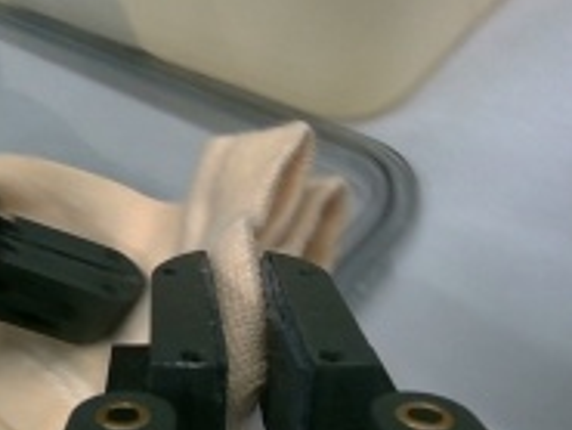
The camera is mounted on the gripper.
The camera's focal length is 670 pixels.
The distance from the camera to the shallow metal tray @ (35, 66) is 0.30 meters.
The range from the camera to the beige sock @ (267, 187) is 0.13 meters.
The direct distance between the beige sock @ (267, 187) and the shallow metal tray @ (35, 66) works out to 0.22 meters.
